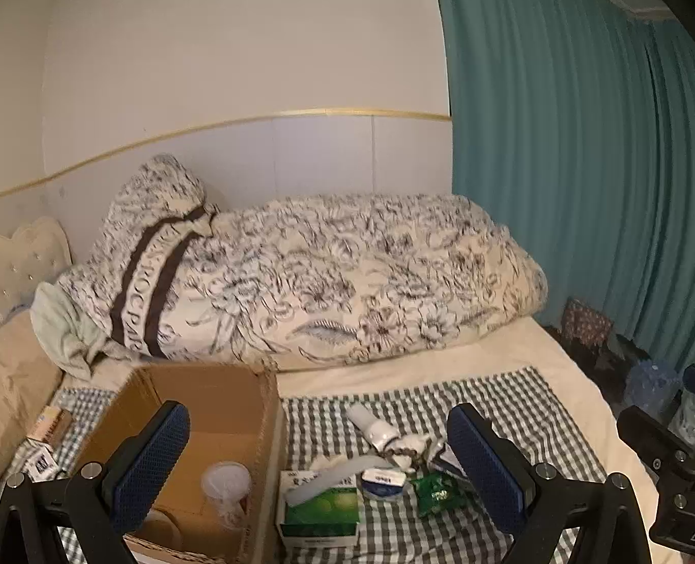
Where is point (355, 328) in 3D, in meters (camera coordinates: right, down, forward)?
(0.016, 0.090, 0.607)

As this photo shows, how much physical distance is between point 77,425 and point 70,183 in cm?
140.0

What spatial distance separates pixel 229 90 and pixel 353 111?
51.1cm

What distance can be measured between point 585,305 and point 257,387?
1999mm

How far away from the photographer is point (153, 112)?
1.047m

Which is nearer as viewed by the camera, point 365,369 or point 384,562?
point 384,562

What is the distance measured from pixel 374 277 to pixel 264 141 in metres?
0.822

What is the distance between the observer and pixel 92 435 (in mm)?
257

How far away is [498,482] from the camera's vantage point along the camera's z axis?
68mm

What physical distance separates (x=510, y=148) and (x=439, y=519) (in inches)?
56.95

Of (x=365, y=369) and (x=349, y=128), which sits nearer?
(x=365, y=369)

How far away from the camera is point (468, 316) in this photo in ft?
2.182

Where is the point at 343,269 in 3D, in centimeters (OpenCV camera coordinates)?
(-0.9, -2.7, 68.4)

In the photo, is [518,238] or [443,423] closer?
[443,423]

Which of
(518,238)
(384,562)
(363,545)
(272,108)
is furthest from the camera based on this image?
(518,238)

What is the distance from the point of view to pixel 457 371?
0.596m

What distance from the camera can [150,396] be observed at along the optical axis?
15.78 inches

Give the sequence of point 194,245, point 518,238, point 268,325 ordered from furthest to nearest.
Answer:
point 518,238 → point 194,245 → point 268,325

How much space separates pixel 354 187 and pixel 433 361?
0.837m

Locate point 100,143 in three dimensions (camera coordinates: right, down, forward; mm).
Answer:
(-1149, -723, 1056)

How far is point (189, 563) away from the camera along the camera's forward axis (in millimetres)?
150

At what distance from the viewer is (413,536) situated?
0.954 feet

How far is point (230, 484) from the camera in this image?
282mm
